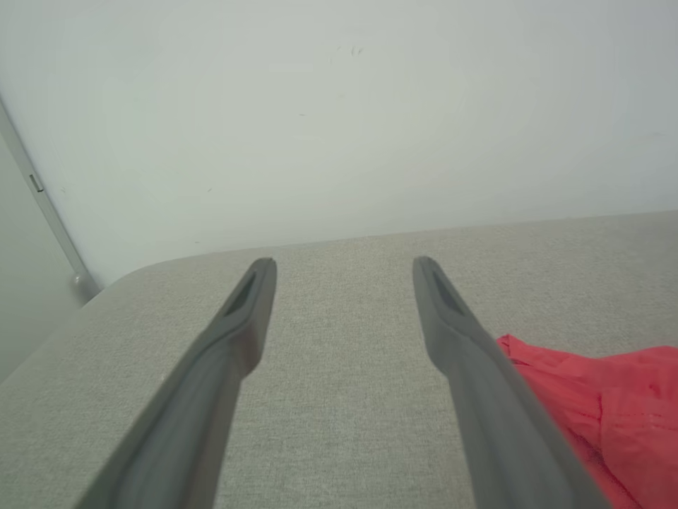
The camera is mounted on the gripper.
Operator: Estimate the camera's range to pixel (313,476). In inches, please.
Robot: 8.7
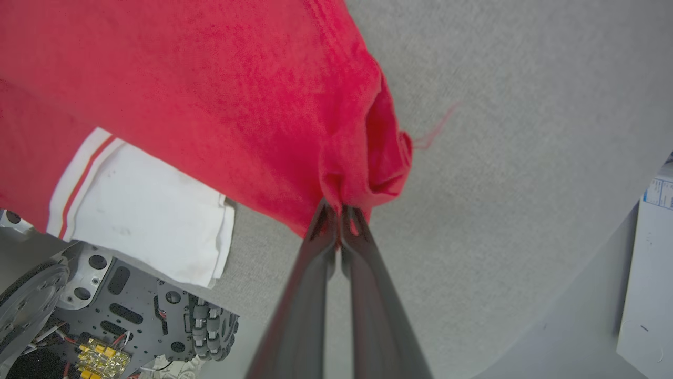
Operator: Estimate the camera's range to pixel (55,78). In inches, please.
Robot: 5.5
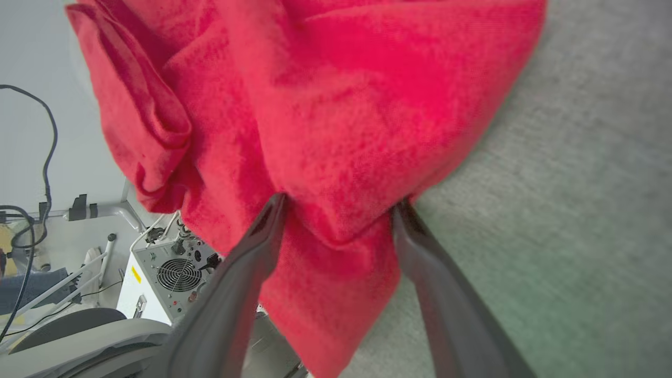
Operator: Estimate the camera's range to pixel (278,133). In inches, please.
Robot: 4.2
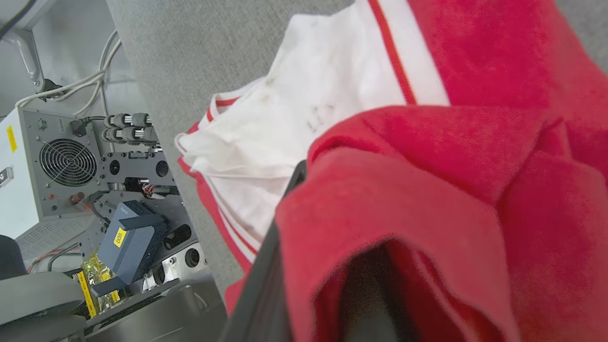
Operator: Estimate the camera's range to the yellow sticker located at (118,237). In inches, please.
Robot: 17.9
